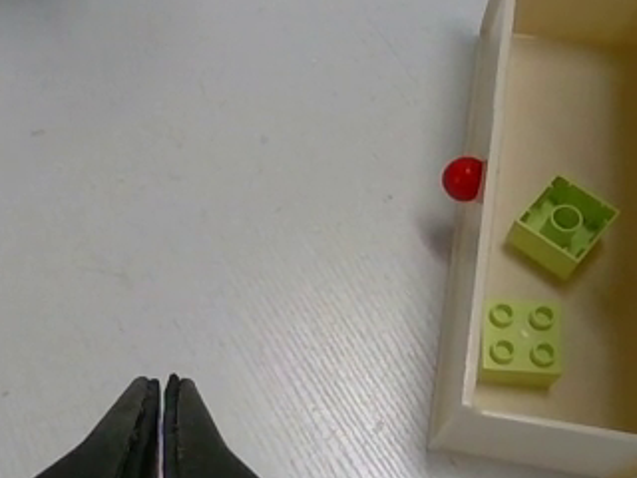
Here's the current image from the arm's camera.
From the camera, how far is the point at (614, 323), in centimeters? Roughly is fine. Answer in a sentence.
The distance between the lens and the point at (614, 323) is 36cm.
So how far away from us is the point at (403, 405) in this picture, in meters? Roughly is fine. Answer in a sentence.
The distance from the camera to the point at (403, 405) is 0.35m.
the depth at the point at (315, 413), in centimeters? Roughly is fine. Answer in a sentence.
Seen from the camera, the point at (315, 413) lies at a depth of 34cm.
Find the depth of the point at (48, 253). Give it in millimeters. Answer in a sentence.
The point at (48, 253) sits 377mm from the camera.
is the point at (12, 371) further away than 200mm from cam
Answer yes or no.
Yes
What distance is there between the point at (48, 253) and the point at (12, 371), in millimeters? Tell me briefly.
Straight-line distance, the point at (48, 253) to the point at (12, 371): 62mm.
